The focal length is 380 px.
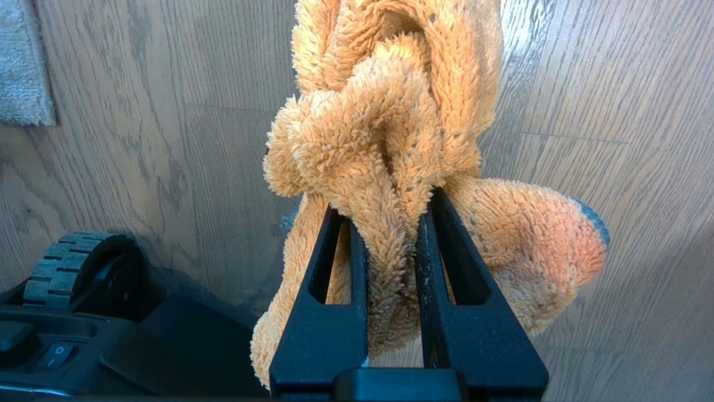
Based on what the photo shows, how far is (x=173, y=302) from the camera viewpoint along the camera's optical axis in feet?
1.60

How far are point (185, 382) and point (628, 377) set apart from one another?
0.64 metres

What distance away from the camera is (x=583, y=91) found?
1.343 feet

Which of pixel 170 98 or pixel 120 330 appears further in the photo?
pixel 170 98

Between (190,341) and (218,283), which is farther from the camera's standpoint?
(218,283)

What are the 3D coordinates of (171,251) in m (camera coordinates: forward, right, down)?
(0.515, -0.255, 0.070)

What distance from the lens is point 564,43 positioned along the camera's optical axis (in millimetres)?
389

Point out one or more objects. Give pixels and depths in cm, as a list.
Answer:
- black base wheel (73,270): 40.3 cm

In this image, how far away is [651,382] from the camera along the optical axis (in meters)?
0.59

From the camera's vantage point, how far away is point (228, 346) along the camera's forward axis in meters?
0.47

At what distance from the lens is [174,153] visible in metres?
0.45

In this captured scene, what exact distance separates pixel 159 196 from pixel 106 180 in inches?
2.66

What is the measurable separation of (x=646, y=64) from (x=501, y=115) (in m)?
0.16

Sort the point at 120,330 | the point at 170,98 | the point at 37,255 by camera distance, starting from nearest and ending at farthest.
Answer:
1. the point at 120,330
2. the point at 170,98
3. the point at 37,255

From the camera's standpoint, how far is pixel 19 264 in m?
0.53

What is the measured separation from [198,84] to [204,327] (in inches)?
11.70

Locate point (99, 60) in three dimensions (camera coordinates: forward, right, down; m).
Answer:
(0.408, -0.283, -0.155)

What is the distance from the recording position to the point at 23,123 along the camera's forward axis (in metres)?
0.44
